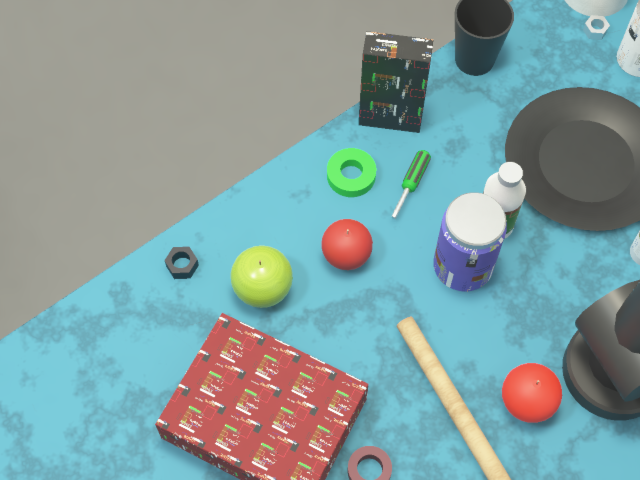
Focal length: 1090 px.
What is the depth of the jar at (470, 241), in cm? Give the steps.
True span ≈ 8.0 cm
Endpoints: (439, 231), (499, 251)
Span in pixels = √((499 − 439)² + (251 − 231)²) = 63 px
Distance = focal length × true span ÷ span in pixels = 1090 × 8.0 ÷ 63 = 138.4 cm
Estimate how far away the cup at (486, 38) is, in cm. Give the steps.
True span ≈ 7.1 cm
Endpoints: (455, 38), (505, 38)
Span in pixels = 505 − 455 = 50 px
Distance = focal length × true span ÷ span in pixels = 1090 × 7.1 ÷ 50 = 154.8 cm
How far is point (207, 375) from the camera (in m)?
1.349
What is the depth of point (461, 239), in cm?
134.5
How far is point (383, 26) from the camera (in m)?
2.761
